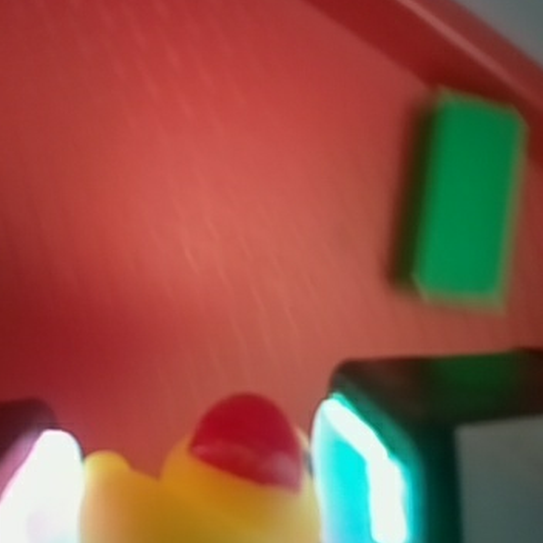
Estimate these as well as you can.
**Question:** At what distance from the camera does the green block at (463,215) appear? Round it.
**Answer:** 15 centimeters

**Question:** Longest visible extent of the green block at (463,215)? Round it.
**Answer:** 6 centimeters

